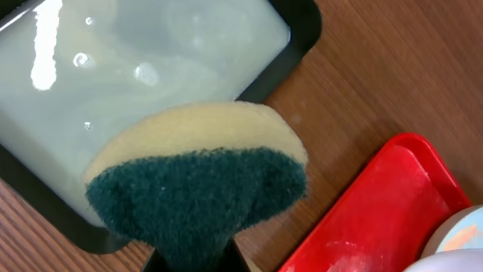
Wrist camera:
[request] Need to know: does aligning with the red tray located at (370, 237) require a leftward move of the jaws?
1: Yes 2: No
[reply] 2
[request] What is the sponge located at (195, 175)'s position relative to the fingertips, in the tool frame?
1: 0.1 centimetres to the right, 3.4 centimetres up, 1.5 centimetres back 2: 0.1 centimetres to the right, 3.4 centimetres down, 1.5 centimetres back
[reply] 1
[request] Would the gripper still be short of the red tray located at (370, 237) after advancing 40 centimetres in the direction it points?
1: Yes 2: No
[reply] 2
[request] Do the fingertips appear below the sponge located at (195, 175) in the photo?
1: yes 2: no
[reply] 1
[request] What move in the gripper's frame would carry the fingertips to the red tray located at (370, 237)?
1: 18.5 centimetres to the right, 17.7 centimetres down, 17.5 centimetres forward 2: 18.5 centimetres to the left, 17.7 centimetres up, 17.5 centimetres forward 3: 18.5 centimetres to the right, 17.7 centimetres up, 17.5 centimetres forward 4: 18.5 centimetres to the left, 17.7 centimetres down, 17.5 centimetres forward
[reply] 1
